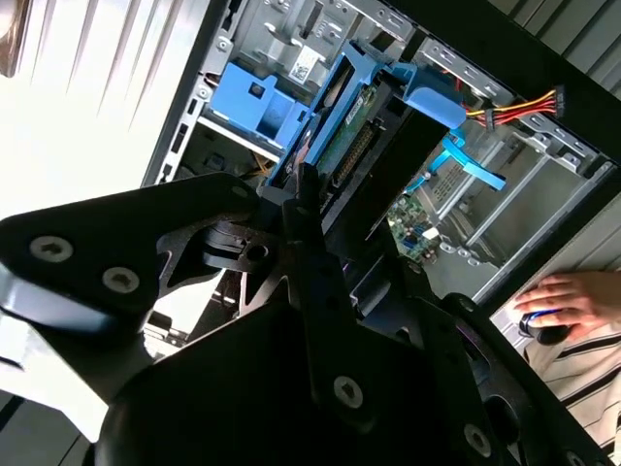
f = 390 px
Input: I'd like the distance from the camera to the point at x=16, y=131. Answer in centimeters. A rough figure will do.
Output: 48 cm.
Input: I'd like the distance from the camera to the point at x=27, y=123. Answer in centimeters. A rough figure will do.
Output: 48 cm.
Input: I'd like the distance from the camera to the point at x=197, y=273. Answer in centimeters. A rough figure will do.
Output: 10 cm.
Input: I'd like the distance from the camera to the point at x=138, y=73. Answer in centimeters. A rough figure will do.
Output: 45 cm.
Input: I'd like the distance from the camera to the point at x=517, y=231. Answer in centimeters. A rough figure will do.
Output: 40 cm.
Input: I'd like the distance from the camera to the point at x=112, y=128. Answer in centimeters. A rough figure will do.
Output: 48 cm.
